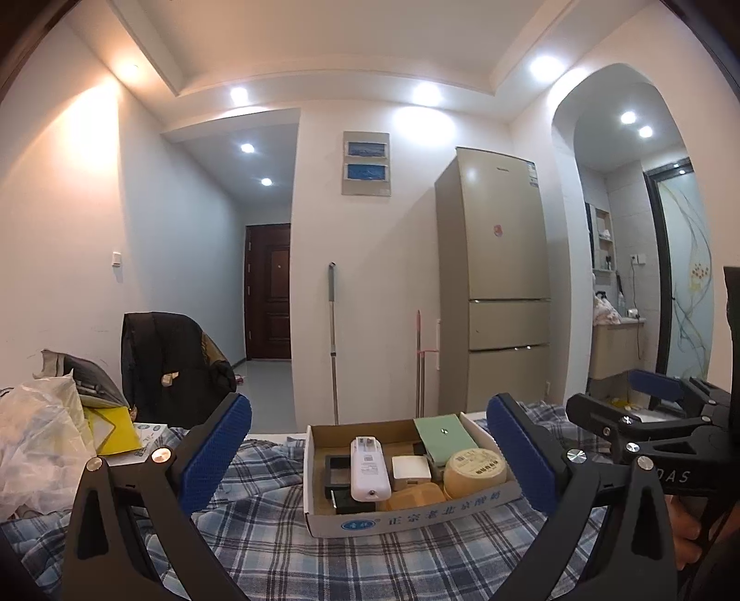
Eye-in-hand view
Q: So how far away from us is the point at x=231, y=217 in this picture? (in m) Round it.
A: 3.54 m
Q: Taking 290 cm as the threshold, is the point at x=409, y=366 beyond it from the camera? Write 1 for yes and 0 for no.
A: 0
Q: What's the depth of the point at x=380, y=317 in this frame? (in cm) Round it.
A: 175 cm
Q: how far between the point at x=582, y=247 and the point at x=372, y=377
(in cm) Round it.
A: 163 cm
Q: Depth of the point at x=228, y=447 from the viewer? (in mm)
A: 87 mm
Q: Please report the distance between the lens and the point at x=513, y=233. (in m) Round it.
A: 1.30 m
